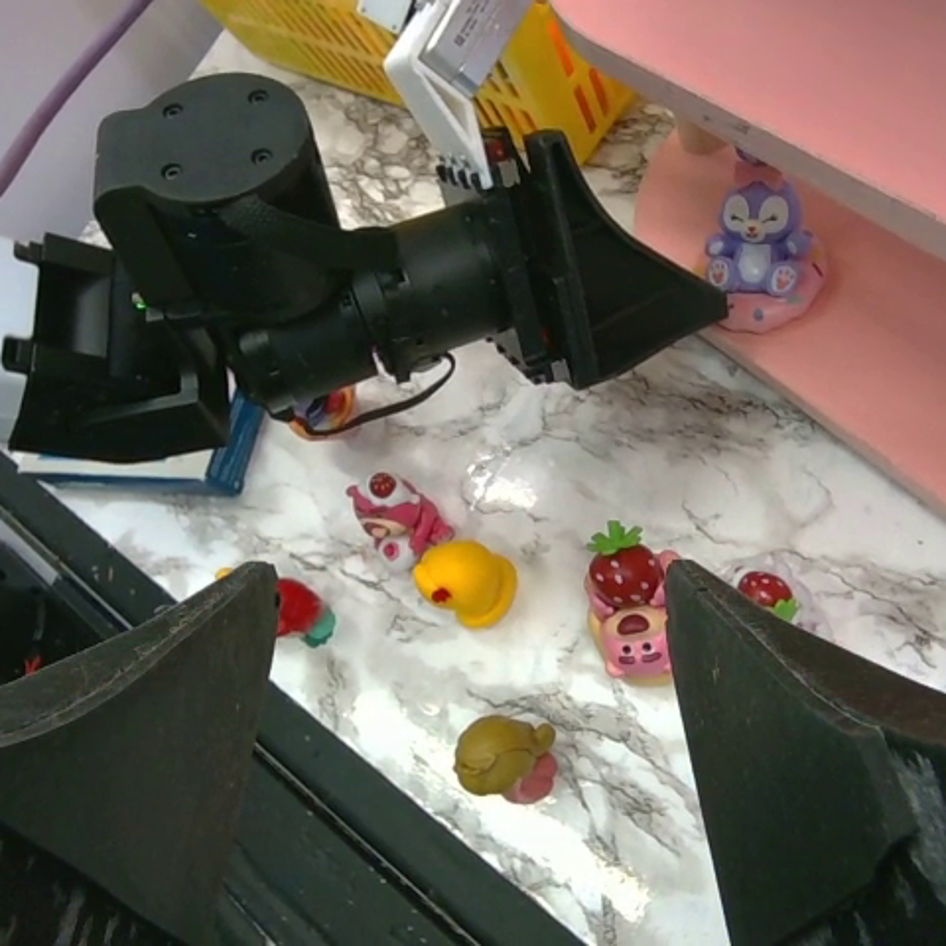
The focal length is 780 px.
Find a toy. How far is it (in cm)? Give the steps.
Position in the image: (505, 757)
Edges: (500, 792), (513, 721)
Span in pixels = sqrt((513 - 500)^2 + (792 - 721)^2) = 72 px
Actual span ≈ 3.0 cm
Depth = focal length * actual span / span in pixels = 780 * 3.0 / 72 = 32.5 cm
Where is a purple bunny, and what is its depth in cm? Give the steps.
Position in the image: (759, 251)
Edges: (720, 218), (808, 253)
Span in pixels = sqrt((808 - 720)^2 + (253 - 218)^2) = 95 px
Actual span ≈ 4.3 cm
Depth = focal length * actual span / span in pixels = 780 * 4.3 / 95 = 35.3 cm
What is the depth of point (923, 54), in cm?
20.3
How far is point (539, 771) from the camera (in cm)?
35.8
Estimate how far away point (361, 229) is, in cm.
27.6
